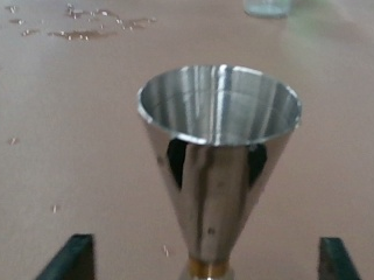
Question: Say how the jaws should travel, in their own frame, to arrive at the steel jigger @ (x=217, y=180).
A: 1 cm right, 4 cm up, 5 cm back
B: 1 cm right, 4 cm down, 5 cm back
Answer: A

